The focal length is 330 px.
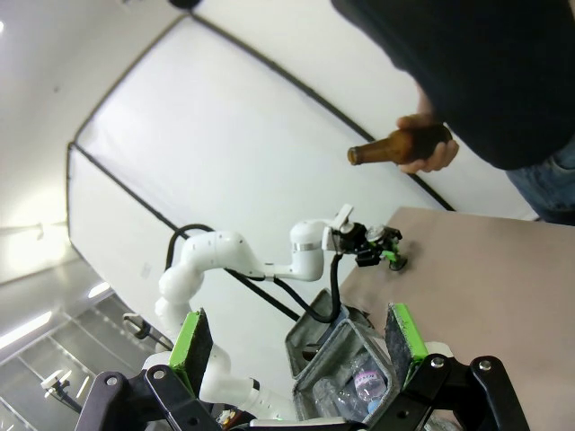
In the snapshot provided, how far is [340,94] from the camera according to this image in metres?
1.509

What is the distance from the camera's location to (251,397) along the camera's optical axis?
924 millimetres

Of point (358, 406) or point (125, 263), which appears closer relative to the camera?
point (358, 406)

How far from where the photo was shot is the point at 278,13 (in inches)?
54.05

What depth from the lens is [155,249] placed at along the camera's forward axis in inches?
60.46

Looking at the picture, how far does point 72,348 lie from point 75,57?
2995 millimetres

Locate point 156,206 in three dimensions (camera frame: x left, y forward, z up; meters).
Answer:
(0.618, 1.450, 0.075)

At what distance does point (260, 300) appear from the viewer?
151.6 centimetres

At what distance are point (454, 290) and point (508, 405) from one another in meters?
0.579

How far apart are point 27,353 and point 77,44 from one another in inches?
114.79

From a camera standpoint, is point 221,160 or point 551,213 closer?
point 551,213

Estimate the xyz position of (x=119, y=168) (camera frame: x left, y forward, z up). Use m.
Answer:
(0.820, 1.424, 0.260)

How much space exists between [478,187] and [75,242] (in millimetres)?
2333

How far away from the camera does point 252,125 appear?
4.842ft

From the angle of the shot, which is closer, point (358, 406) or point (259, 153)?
point (358, 406)

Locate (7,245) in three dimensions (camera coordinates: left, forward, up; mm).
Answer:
(1974, 1677, -166)

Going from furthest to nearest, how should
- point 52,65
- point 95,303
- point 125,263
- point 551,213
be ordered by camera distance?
point 95,303, point 125,263, point 52,65, point 551,213

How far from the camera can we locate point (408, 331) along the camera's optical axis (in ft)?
0.367

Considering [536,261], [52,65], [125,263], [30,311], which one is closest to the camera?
[536,261]

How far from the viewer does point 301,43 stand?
4.684ft

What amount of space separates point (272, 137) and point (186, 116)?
42.8 centimetres

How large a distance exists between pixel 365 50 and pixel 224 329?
1523 millimetres

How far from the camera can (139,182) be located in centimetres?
143.7
